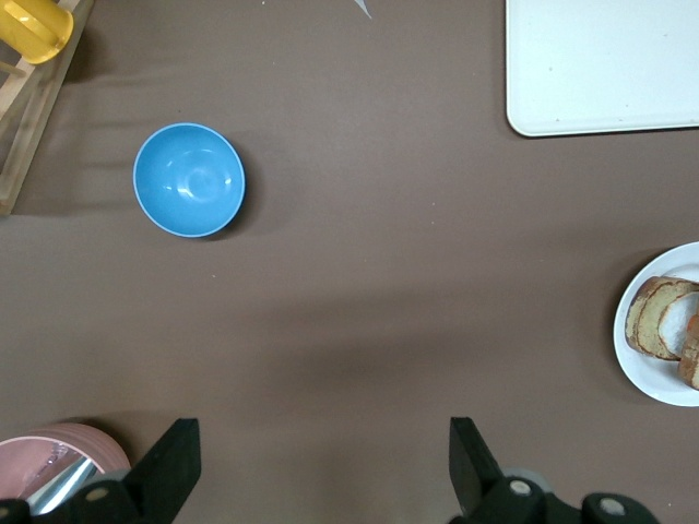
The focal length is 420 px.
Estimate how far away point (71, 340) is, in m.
0.59
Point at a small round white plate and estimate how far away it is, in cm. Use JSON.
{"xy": [653, 376], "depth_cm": 56.3}
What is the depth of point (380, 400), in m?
0.60
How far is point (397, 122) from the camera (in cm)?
54.1
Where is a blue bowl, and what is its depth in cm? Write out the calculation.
Position in the image: (188, 169)
Edges: (188, 123), (188, 236)
Size in the image = 236 - 123 = 113 px
Physical size ~ 13.6 cm
Distance = focal length * physical size / size in the image = 420 * 13.6 / 113 = 50.5 cm
